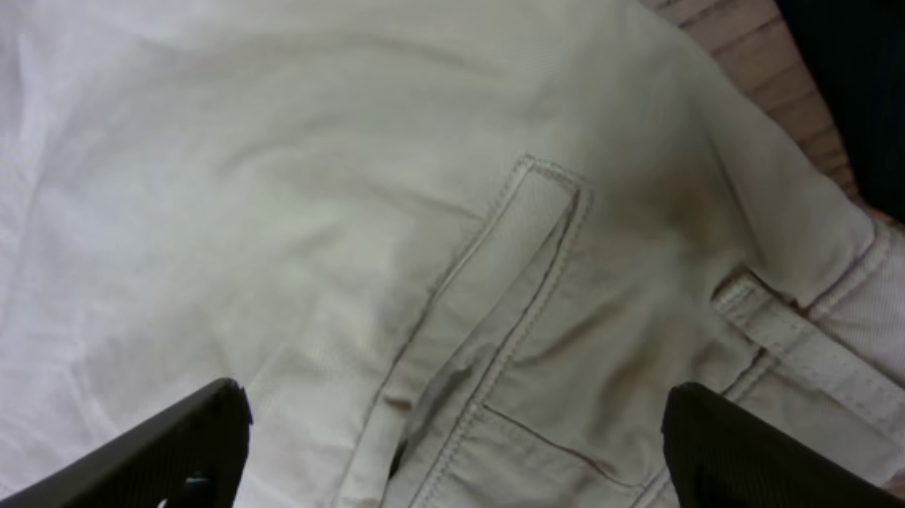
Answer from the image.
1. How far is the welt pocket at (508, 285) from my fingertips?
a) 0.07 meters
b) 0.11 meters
a
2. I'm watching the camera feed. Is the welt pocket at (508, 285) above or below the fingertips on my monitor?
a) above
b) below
a
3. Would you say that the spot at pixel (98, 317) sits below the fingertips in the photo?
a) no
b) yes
a
